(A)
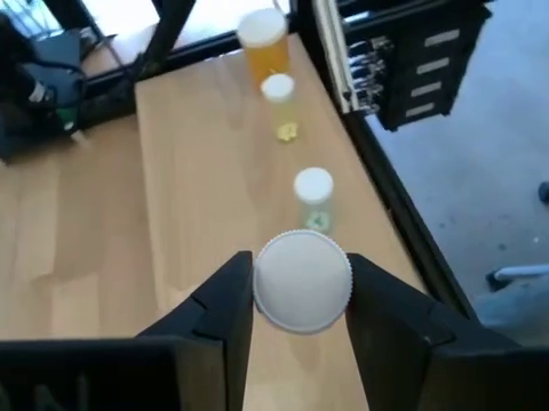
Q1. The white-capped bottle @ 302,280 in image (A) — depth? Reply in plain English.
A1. Close to 97 mm.

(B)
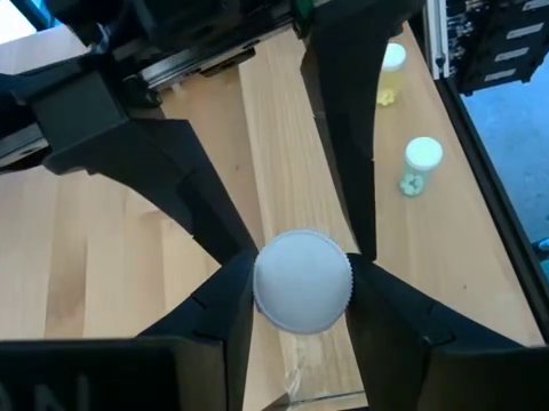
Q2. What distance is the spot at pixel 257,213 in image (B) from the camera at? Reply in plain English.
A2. It's about 405 mm away.

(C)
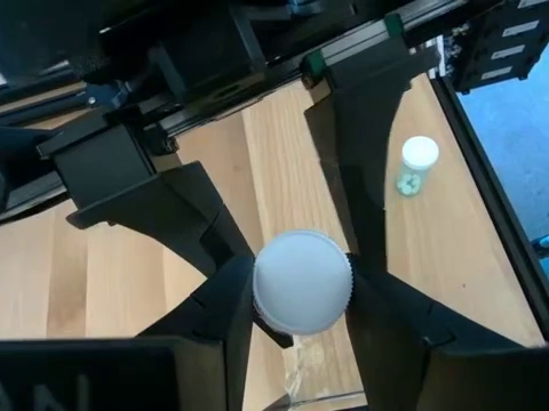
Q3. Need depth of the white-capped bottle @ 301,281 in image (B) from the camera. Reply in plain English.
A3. I'd estimate 98 mm.

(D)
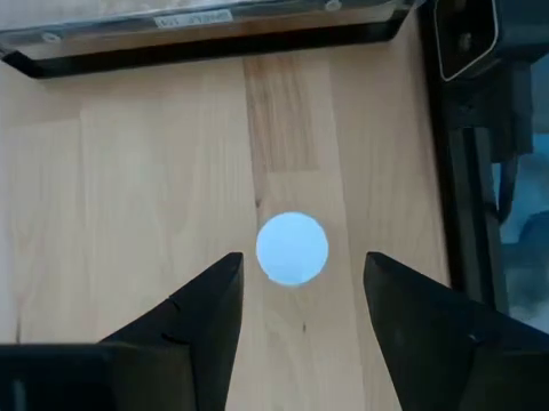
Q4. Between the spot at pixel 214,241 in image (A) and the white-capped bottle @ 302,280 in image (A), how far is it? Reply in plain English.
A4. Estimated: 221 mm.

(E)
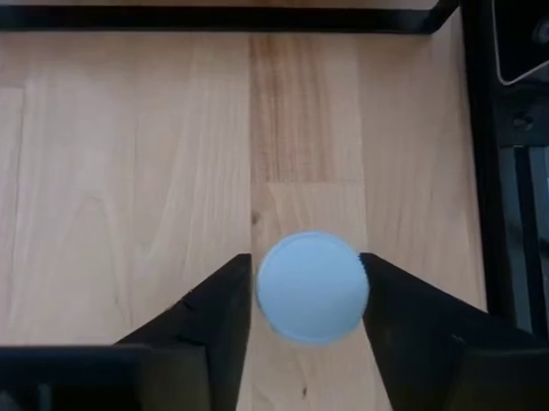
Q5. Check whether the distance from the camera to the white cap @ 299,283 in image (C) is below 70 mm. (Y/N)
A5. N

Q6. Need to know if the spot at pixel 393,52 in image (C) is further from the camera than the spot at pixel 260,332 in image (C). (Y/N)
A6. N

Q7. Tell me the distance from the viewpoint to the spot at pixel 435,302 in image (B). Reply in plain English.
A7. Maybe 75 mm.

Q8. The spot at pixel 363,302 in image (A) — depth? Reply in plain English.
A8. About 88 mm from the camera.

